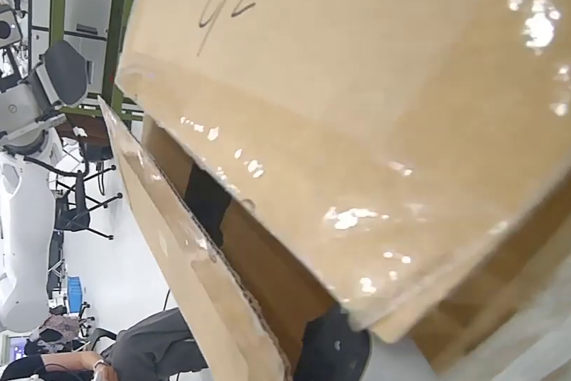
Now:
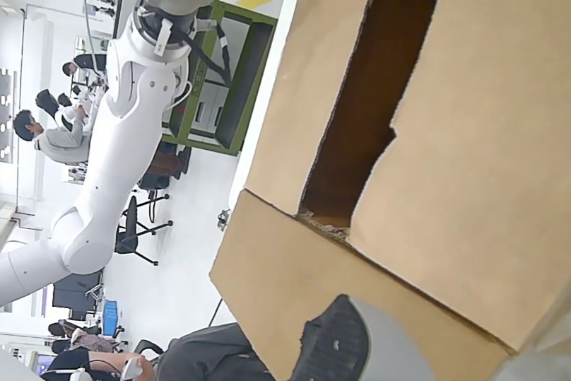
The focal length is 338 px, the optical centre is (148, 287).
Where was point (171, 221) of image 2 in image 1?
[120, 193]
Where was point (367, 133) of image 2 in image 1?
hidden
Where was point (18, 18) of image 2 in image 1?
out of view
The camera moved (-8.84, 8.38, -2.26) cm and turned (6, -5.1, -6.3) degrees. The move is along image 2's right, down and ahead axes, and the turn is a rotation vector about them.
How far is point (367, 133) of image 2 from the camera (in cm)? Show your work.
Same point in image 1: hidden, so can't triangulate
Estimated depth ≈ 37.6 cm
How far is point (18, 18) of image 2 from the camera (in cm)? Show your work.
Same point in image 1: out of view, so can't triangulate
Estimated depth ≈ 559.4 cm
